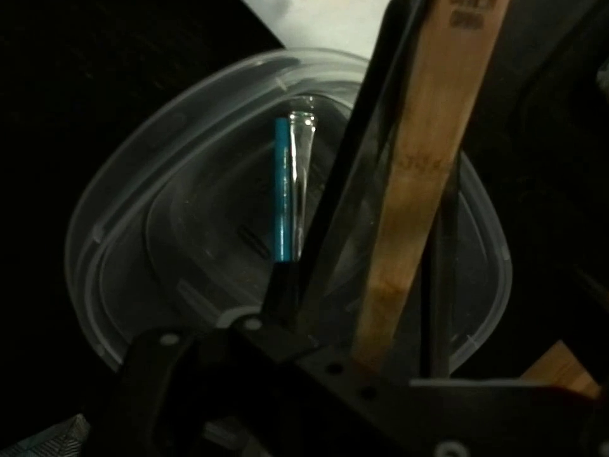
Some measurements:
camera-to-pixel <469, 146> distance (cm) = 26
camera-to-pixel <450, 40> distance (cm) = 11
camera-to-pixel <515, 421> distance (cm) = 8
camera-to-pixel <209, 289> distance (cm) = 26
